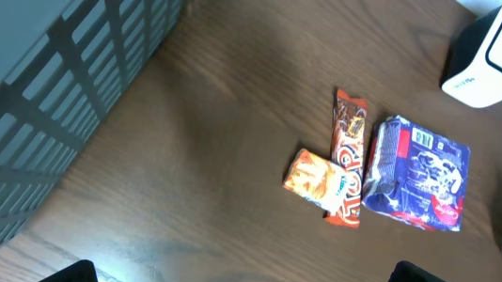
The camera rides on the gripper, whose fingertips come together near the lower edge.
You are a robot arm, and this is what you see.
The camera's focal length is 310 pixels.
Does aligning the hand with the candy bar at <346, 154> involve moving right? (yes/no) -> Yes.
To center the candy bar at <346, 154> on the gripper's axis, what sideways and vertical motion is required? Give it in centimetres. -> Right 13.7 centimetres / down 8.6 centimetres.
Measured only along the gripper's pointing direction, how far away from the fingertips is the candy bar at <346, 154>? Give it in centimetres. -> Approximately 29.9 centimetres.
